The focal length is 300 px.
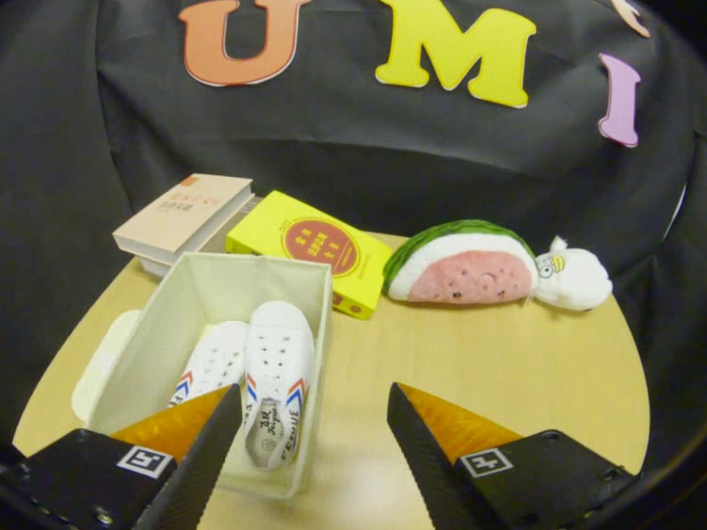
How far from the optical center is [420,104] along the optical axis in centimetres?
55.1

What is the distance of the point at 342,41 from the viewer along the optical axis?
1.490 ft

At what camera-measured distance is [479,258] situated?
0.461m

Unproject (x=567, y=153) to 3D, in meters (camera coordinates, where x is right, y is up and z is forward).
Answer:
(0.538, 0.307, 0.557)

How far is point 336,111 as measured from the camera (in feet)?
1.885

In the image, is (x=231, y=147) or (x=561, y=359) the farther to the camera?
(x=231, y=147)

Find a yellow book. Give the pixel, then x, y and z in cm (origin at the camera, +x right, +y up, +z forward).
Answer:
(309, 246), at (-7.1, 3.5, 48.3)

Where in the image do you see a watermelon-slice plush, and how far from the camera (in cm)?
(462, 265), 46.2 cm

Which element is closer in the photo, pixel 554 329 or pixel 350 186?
pixel 554 329

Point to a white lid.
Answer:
(104, 366)

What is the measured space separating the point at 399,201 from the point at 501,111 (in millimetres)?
361

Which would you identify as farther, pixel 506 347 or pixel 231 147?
pixel 231 147

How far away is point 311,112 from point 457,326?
0.570 metres

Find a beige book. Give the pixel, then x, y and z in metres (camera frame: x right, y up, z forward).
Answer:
(182, 216), at (-0.292, 0.097, 0.455)

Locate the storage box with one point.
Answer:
(319, 323)

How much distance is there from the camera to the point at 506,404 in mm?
354

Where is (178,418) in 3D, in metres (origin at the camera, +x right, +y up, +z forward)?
(-0.071, -0.075, 0.096)

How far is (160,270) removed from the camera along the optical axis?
42.3cm

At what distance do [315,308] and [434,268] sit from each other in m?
0.210

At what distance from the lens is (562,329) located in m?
0.481

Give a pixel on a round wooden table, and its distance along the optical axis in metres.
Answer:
(514,366), 0.411 metres

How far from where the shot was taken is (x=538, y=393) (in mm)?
365

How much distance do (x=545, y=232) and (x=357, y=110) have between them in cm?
62.3
